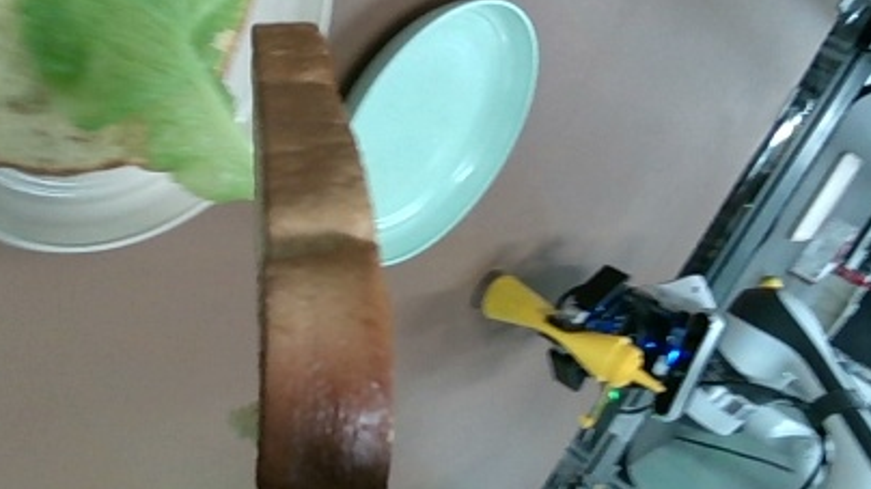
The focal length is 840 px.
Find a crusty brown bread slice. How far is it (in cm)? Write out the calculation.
Position in the image: (328, 319)
Edge pixels: (260, 358), (390, 358)
Span in the image = 390 - 260 = 130 px
Real span ≈ 1.7 cm
Distance from the camera = focal length × real span / span in the image = 840 × 1.7 / 130 = 11.0 cm
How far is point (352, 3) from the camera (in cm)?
46.8
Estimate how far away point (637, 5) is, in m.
0.750
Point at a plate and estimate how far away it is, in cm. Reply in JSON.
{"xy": [106, 207], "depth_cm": 39.0}
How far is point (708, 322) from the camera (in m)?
0.823
